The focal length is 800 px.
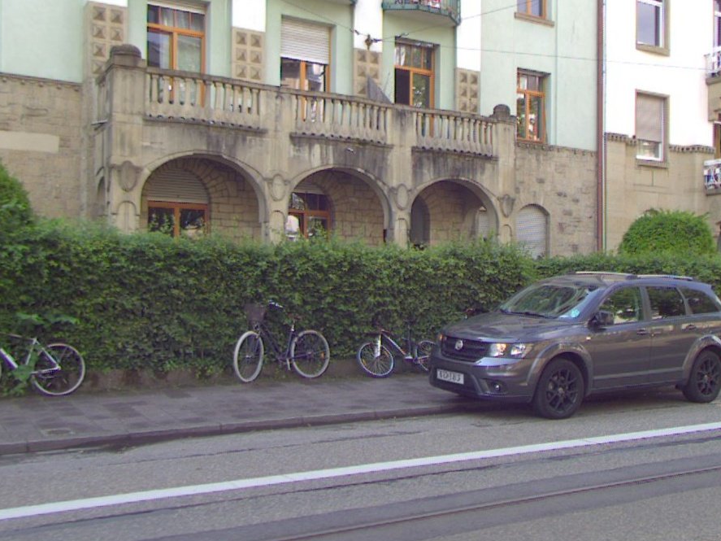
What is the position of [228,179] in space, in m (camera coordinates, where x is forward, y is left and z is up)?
(17.51, 2.92, 1.93)

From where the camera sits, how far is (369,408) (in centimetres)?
983

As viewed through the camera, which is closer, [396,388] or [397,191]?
[396,388]

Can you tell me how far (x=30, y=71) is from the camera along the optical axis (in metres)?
15.8

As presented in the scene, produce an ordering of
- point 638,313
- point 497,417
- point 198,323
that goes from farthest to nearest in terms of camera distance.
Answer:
point 198,323 > point 638,313 > point 497,417

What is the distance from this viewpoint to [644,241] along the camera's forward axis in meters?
16.8

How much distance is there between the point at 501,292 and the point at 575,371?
69.6 inches

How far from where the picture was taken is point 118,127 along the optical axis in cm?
1473

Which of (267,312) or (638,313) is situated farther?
(267,312)

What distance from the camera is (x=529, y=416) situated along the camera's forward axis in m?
9.18

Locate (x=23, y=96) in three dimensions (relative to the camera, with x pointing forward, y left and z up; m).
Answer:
(15.76, 6.69, 3.33)

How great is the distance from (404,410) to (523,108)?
15179 millimetres

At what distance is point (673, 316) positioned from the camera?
35.8ft

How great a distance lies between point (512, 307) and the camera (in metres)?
10.4

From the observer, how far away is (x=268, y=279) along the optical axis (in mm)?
11996

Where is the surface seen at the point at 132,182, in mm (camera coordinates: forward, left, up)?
(14865, 4267, 1582)

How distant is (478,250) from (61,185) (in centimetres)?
852

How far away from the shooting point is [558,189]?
23.4m

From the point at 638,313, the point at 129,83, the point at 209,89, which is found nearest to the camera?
the point at 638,313

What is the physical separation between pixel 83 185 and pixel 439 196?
29.0 feet

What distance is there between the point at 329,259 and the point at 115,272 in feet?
11.0

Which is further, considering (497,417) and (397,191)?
(397,191)

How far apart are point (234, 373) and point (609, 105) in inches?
669
